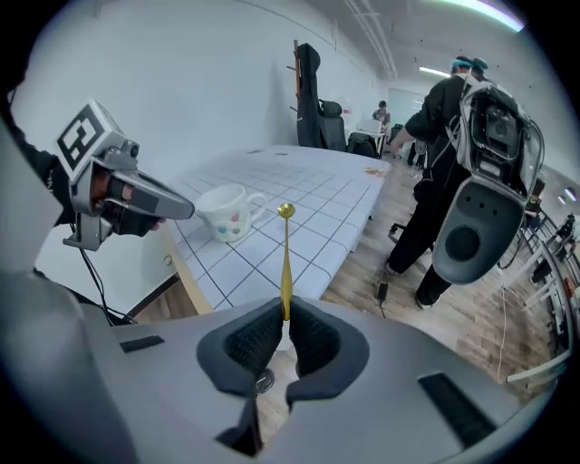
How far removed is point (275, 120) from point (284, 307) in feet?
4.898

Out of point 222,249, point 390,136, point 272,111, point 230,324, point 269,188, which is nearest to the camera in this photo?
point 230,324

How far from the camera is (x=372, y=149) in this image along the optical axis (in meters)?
0.880

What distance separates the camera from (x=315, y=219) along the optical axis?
307 millimetres

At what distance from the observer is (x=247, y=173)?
1.904 feet

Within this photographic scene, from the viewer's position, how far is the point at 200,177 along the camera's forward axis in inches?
25.03

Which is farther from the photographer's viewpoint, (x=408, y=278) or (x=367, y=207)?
(x=408, y=278)

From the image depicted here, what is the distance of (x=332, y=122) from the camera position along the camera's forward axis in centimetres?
115.0

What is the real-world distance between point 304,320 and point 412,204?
97.66 inches

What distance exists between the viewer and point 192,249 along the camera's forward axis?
26.5cm

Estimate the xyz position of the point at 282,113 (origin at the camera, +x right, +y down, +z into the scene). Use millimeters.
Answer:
(-58, -1132, 1110)

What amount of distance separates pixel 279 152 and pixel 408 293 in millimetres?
1402

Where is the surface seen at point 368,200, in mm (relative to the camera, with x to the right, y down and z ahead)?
(230, -81, 356)

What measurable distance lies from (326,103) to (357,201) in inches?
50.92

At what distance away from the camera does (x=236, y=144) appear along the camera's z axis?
0.959 m

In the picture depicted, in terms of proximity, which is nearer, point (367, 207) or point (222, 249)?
point (222, 249)

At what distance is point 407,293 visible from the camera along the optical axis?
79.1 centimetres

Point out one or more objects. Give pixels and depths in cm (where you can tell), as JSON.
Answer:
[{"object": "spoon", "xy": [285, 258]}, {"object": "backpack", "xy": [489, 136]}, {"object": "cup", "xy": [225, 213], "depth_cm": 22.0}]
